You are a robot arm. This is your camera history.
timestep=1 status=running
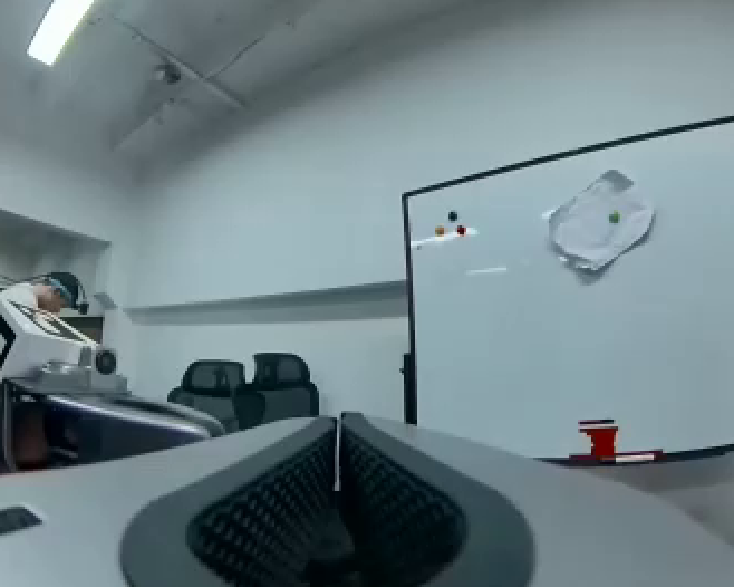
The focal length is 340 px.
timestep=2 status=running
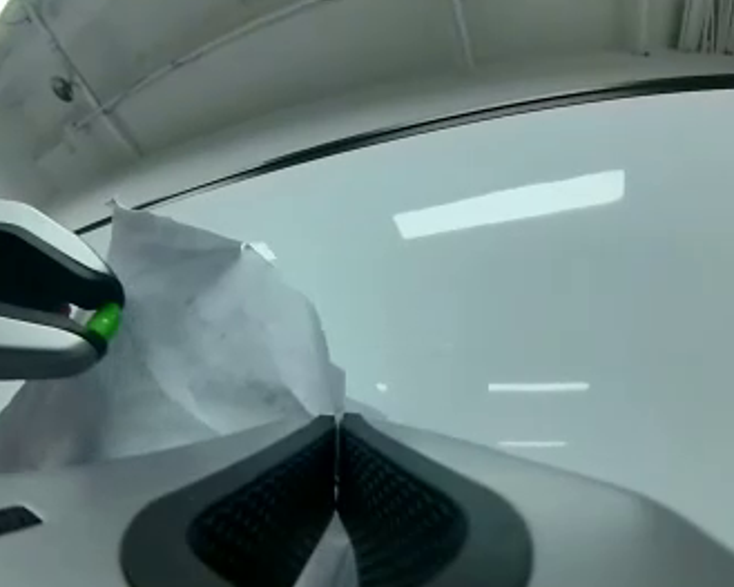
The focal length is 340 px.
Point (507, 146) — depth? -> 0.2 meters.
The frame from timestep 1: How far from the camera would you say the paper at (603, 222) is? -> 0.9 meters.
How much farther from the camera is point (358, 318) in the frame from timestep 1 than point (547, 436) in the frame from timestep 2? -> 1.7 meters.
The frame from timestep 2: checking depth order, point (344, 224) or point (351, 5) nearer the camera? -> Point (344, 224).
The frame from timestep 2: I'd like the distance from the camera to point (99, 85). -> 1.8 meters.
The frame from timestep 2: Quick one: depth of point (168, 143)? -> 2.0 meters.
